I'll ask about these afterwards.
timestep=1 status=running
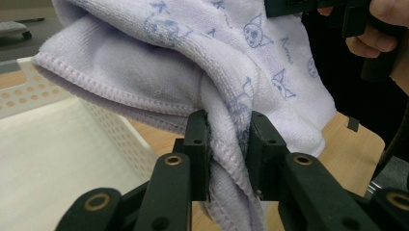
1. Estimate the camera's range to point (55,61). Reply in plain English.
From the lens, point (55,61) is about 86mm away.
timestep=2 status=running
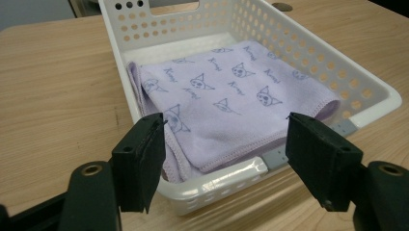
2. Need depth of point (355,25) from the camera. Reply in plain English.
From the look of it, point (355,25) is 436mm from the camera.
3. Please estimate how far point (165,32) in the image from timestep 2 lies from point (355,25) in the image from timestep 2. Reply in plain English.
The distance of point (165,32) in the image from timestep 2 from point (355,25) in the image from timestep 2 is about 397mm.
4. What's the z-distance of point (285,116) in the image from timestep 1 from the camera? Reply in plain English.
The image puts point (285,116) in the image from timestep 1 at a depth of 131mm.
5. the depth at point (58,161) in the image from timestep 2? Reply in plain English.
The distance from the camera to point (58,161) in the image from timestep 2 comes out to 208mm.
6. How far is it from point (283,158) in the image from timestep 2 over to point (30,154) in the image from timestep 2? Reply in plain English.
In the real scene, point (283,158) in the image from timestep 2 and point (30,154) in the image from timestep 2 are separated by 240mm, point to point.
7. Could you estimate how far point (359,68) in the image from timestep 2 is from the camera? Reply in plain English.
Seen from the camera, point (359,68) in the image from timestep 2 lies at a depth of 195mm.
